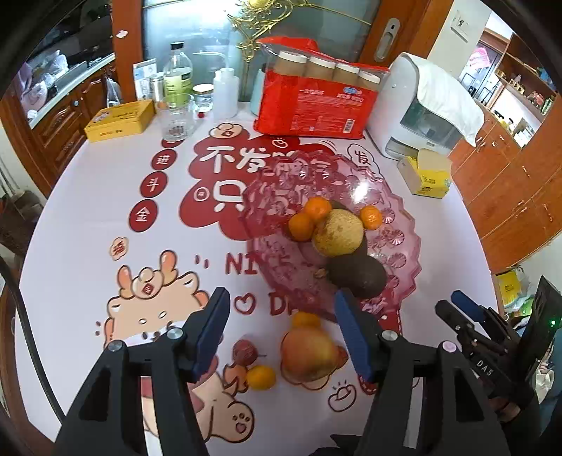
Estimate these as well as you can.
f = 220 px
Query: distance from camera to the point at (312, 186)? Give it in mm.
Result: Roughly 357 millimeters.
Query: distance from camera to the point at (275, 236)? Give it in mm.
Result: Roughly 303 millimeters.
Query: distance from camera to the point at (247, 138)? Give it in mm.
Result: Roughly 435 millimeters.
Query: distance from camera to the point at (246, 53)? Give it in mm.
Result: Roughly 413 millimeters.
